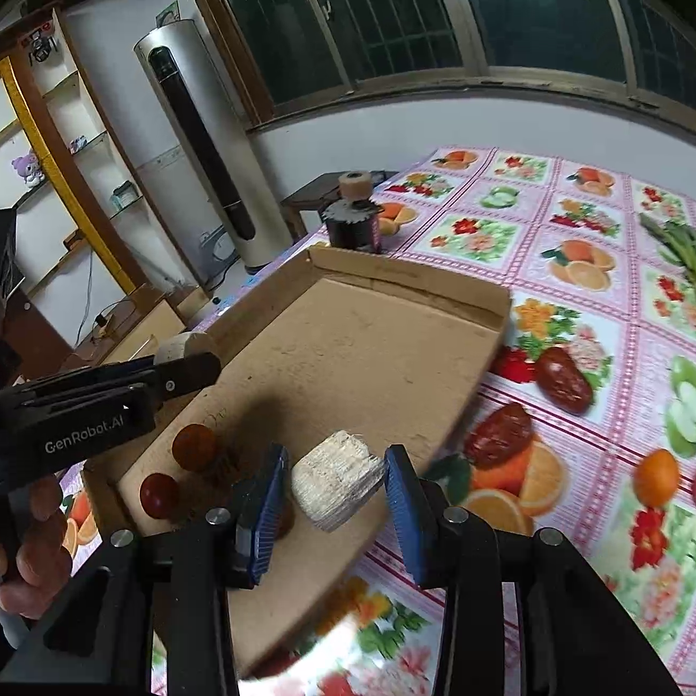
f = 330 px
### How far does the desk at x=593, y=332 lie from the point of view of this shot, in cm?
Depth: 19.5 cm.

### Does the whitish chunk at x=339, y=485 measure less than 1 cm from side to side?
no

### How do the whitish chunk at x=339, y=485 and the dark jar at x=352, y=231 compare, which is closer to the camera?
Closer: the whitish chunk

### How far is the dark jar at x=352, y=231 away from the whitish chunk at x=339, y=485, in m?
~0.269 m

